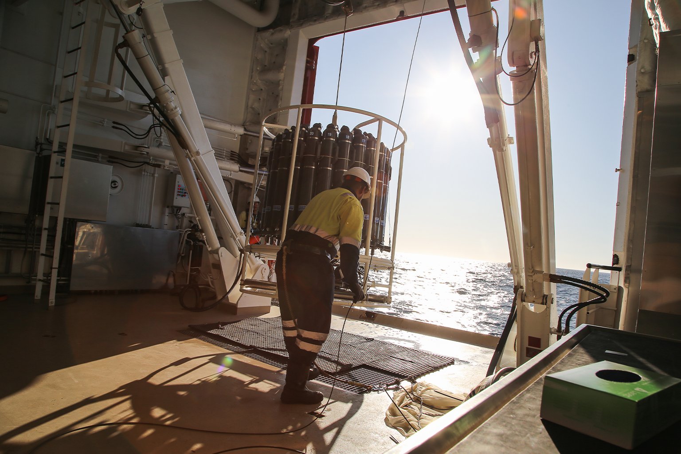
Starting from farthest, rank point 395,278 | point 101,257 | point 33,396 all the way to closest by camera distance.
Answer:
point 395,278 → point 101,257 → point 33,396

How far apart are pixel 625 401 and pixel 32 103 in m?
9.40

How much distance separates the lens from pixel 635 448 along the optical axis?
2.07ft

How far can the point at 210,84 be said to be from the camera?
10094 millimetres

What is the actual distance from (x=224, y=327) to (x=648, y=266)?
518 cm

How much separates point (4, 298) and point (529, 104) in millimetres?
7311

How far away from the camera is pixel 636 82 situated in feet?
9.27

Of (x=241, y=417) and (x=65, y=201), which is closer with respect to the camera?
(x=241, y=417)

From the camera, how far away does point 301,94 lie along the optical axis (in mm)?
10328

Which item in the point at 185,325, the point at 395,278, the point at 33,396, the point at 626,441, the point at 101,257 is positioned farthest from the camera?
the point at 395,278

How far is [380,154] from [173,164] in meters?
5.96

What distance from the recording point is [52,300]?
5.95 metres

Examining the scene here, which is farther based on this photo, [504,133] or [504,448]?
[504,133]

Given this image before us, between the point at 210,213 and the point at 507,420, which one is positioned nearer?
the point at 507,420

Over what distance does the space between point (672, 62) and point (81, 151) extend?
905cm

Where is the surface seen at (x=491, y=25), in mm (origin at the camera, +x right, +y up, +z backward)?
(899, 1196, -2541)

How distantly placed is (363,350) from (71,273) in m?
5.38

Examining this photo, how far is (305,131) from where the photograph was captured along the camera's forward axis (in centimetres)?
496

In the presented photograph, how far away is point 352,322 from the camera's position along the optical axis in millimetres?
7188

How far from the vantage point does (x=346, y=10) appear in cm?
389

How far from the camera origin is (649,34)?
2967 millimetres

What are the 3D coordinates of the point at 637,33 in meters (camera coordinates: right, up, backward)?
(2.47, 1.61, -3.56)

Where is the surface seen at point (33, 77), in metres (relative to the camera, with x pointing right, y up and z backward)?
(-5.45, 2.64, -7.59)
